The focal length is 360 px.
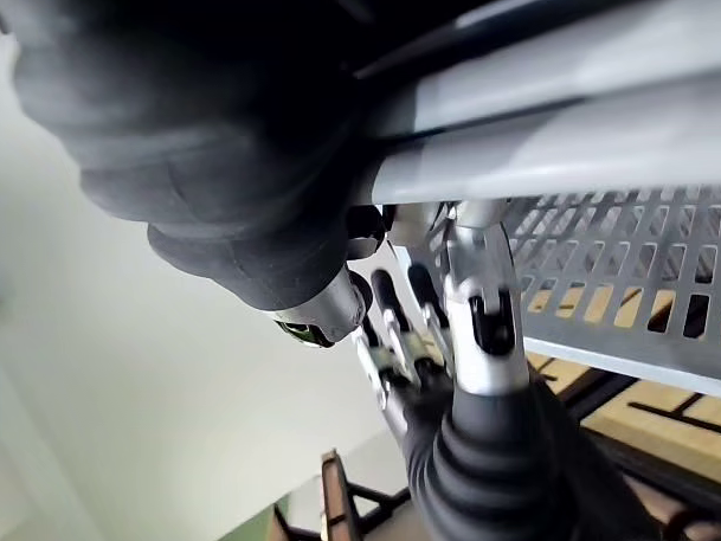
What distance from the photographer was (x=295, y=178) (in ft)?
0.191

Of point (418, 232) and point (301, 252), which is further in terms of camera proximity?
point (418, 232)

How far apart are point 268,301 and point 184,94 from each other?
45 millimetres

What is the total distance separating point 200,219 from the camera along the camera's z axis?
56 millimetres

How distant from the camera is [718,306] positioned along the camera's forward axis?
19.7cm

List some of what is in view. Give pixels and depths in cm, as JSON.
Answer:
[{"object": "raised handle", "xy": [594, 137], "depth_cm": 5.0}]

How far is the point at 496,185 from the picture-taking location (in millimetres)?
62

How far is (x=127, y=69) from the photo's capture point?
0.131 ft

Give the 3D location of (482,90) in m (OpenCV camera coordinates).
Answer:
(0.019, -0.028, 0.057)

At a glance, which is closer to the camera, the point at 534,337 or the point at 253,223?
the point at 253,223

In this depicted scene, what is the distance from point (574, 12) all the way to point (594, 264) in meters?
0.233

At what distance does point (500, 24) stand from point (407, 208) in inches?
2.08

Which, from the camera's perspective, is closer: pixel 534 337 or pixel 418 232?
pixel 418 232

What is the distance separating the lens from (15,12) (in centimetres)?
3.8

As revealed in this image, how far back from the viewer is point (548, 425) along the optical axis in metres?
0.137

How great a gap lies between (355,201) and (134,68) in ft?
0.148

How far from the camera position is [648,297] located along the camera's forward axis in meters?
0.217

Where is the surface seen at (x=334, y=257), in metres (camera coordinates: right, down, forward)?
(-0.006, -0.003, 0.076)
